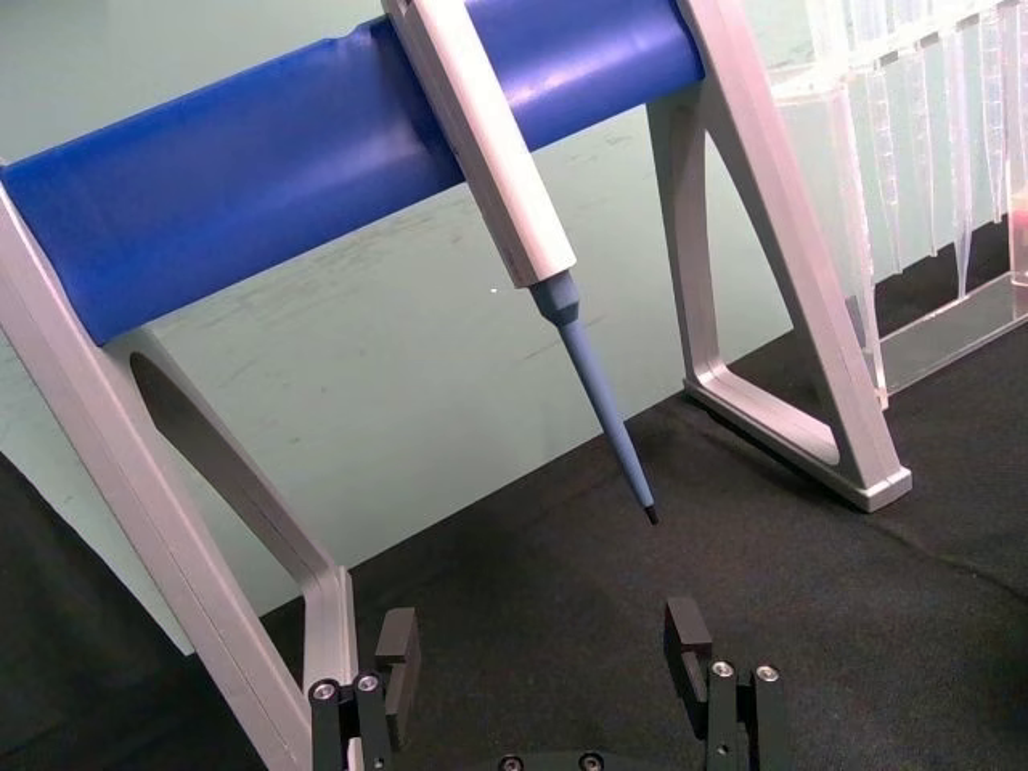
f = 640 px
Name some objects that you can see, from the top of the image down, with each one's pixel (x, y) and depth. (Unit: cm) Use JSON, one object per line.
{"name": "clear plastic tube", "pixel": [990, 32], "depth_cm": 37.0}
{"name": "white and blue pipette", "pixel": [440, 40], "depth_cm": 21.4}
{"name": "clear plastic tube", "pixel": [961, 130], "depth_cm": 42.8}
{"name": "clear plastic tube", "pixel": [863, 315], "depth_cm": 34.1}

